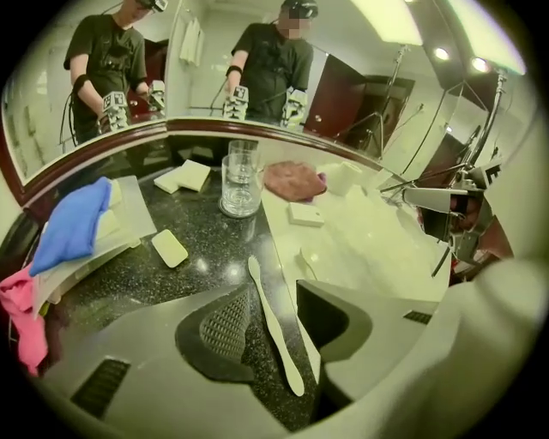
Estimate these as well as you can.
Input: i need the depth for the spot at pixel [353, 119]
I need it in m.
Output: 1.41
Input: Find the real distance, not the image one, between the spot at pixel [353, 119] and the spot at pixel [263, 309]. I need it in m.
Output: 2.33
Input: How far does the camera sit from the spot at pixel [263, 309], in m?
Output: 0.14
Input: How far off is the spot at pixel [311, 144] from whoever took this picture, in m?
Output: 0.35
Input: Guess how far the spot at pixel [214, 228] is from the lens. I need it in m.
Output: 0.21
